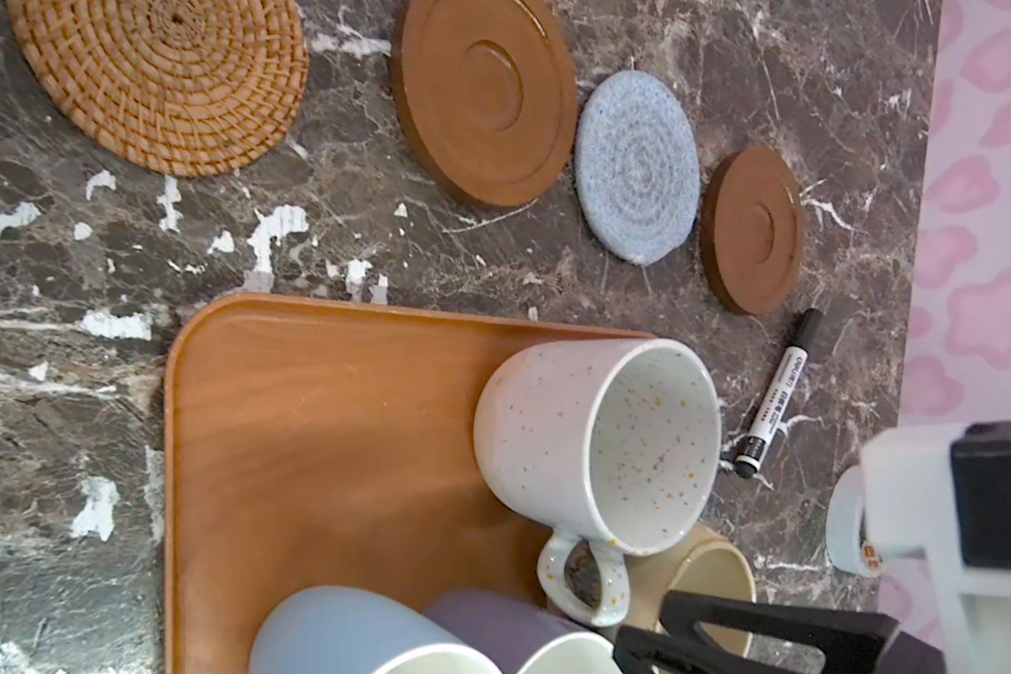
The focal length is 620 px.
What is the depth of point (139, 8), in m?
0.231
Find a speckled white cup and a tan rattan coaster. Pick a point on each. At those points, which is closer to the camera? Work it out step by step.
Speckled white cup: at (631, 463), depth ≈ 33.0 cm
Tan rattan coaster: at (156, 17), depth ≈ 23.5 cm
Comparison: 23.5 < 33.0
Closer: tan rattan coaster
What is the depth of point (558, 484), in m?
0.267
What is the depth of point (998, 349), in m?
0.612
